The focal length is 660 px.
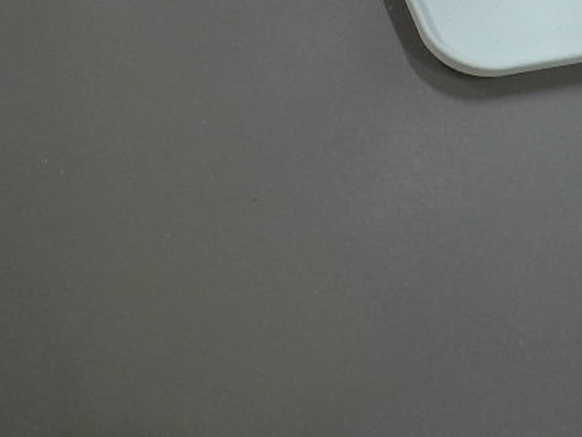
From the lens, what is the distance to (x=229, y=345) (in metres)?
0.283

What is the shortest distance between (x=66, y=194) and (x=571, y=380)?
0.242 metres

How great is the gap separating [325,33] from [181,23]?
77 mm

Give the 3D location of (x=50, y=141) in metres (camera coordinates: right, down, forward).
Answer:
(-0.117, -0.038, 0.317)

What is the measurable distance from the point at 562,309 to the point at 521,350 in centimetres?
3.0

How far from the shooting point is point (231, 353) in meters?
0.282

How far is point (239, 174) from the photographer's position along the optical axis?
32.2 cm

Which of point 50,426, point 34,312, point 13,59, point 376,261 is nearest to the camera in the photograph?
point 50,426

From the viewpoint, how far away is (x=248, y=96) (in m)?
0.343

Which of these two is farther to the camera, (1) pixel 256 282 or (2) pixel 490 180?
(2) pixel 490 180

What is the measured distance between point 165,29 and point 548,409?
0.863ft

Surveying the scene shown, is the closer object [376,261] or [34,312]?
[34,312]

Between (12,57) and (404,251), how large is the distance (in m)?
0.221

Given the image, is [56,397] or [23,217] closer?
[56,397]

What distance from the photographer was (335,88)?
35.2 cm

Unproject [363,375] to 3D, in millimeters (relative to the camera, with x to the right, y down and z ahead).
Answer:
(31, 68, 285)

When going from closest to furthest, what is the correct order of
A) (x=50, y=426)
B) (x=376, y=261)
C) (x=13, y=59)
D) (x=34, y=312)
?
(x=50, y=426), (x=34, y=312), (x=376, y=261), (x=13, y=59)

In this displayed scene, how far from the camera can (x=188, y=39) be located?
0.355 metres

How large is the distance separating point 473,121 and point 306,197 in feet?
0.325

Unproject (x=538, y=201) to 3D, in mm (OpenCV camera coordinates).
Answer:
(120, -8, 336)

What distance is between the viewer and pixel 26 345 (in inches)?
10.68

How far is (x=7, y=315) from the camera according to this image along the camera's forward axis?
27.6 cm

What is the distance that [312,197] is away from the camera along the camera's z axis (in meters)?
0.322
